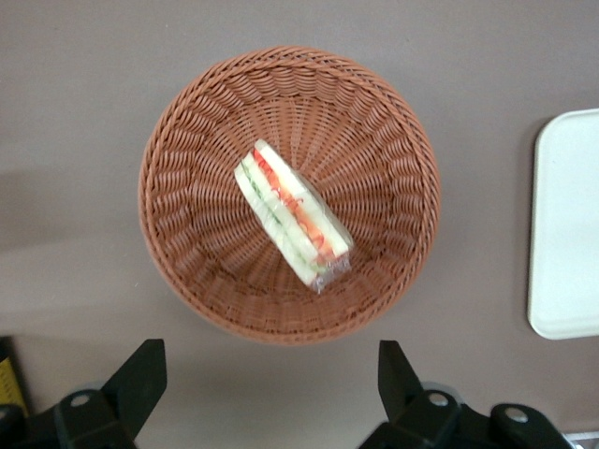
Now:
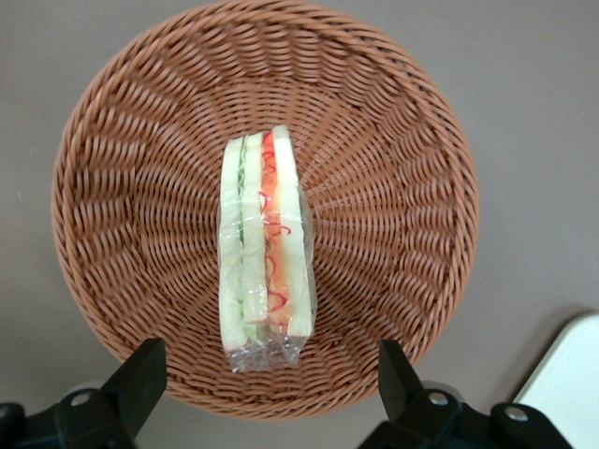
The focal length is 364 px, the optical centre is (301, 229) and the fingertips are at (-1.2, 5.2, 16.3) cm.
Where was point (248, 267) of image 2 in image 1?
[291, 234]
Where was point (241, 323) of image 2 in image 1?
[306, 266]
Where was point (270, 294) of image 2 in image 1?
[312, 241]
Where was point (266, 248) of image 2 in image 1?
[295, 218]
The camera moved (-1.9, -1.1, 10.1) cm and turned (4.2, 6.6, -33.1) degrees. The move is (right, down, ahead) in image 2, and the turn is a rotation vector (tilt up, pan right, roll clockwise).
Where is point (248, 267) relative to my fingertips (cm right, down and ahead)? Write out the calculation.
In image 1: (291, 234)
Lens distortion: small
With the camera's turn undone = (291, 234) rotated by (-4.2, -6.6, 33.1) degrees = (242, 241)
Parallax in y = 241 - 267 = -26 px
Pixels from centre = 241 - 229 = 12 px
Depth = (focal length * move down - pixels from centre * move ahead) / parallax = (364 * (-1.1) - 12 * 10.1) / (-26) = (-400.4 - 121.2) / (-26) = -521.6 / (-26) = 20.1 cm
Right of the camera = (x - centre x) * depth / focal length = (248 - 301) * 20.1 / 364 = -2.9 cm
Down from the camera = (y - centre y) * depth / focal length = (267 - 229) * 20.1 / 364 = 2.1 cm
Offset = (right, down, depth) - fingertips = (-2.9, 2.1, 20.1) - (-1.2, 5.2, 16.3) = (-1.7, -3.1, 3.8) cm
Between the fingers? no
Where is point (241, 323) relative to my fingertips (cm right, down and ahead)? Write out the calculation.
In image 1: (306, 266)
Lens distortion: small
With the camera's turn undone = (306, 266) rotated by (-4.2, -6.6, 33.1) degrees = (237, 277)
Parallax in y = 277 - 323 = -46 px
Pixels from centre = 277 - 229 = 48 px
Depth = (focal length * move down - pixels from centre * move ahead) / parallax = (364 * (-1.1) - 48 * 10.1) / (-46) = (-400.4 - 484.8) / (-46) = -885.2 / (-46) = 19.2 cm
Right of the camera = (x - centre x) * depth / focal length = (241 - 301) * 19.2 / 364 = -3.2 cm
Down from the camera = (y - centre y) * depth / focal length = (323 - 229) * 19.2 / 364 = 5.0 cm
Offset = (right, down, depth) - fingertips = (-3.2, 5.0, 19.2) - (-1.2, 5.2, 16.3) = (-2.0, -0.2, 2.9) cm
Between the fingers? no
